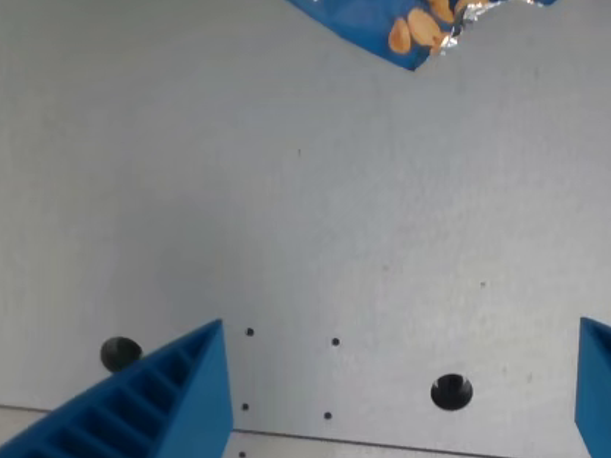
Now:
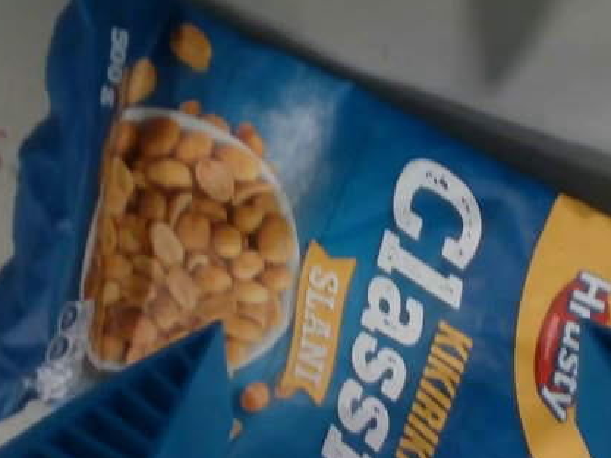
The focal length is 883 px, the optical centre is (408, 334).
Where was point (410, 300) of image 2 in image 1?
out of view
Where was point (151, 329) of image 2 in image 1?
out of view
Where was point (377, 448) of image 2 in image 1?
out of view
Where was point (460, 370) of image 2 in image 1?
out of view
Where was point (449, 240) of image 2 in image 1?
out of view
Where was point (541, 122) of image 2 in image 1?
out of view
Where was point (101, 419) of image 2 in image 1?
on the gripper
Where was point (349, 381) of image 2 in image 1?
out of view
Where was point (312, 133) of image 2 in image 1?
out of view
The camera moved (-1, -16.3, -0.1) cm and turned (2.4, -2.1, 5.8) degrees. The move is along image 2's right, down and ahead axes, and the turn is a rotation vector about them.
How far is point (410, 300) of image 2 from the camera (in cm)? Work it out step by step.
Same point in image 1: out of view, so can't triangulate
Estimated depth ≈ 27.3 cm
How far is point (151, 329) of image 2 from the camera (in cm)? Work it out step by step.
Same point in image 1: out of view, so can't triangulate
Estimated depth ≈ 28.7 cm
